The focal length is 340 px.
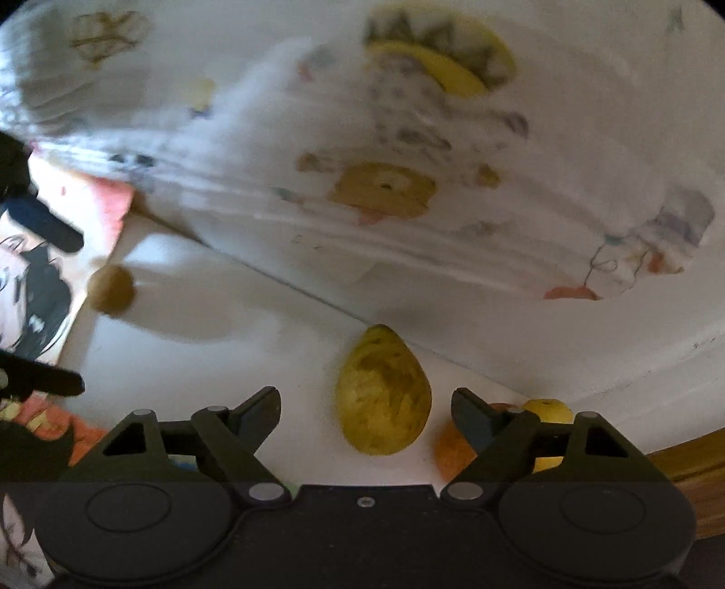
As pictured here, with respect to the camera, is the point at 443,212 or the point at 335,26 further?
the point at 443,212

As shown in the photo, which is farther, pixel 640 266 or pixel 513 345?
pixel 513 345

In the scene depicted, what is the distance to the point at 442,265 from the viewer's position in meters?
0.12

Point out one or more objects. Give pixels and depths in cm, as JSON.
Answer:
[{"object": "orange fruit", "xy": [453, 446], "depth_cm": 17.9}, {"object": "yellow fruit", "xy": [548, 410], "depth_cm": 20.2}, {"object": "yellow-green pear-shaped fruit", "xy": [383, 394], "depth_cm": 15.3}]

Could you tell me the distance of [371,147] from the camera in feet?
0.28

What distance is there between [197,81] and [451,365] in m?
0.22

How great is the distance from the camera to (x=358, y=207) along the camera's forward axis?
0.352ft

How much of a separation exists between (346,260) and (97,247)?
0.15 m

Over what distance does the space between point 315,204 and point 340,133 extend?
1.23 inches

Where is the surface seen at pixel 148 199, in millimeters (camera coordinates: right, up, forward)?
(-126, 66, 159)

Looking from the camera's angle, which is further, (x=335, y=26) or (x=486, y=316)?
(x=486, y=316)

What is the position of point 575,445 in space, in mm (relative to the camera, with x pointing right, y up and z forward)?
(50, -32, 65)

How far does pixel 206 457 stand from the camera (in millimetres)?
68

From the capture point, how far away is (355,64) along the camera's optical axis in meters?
0.07

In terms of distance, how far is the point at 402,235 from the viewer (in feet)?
0.38

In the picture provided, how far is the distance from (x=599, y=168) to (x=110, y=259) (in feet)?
0.74

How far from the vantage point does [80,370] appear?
0.12 meters

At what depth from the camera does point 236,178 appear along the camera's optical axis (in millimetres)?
107
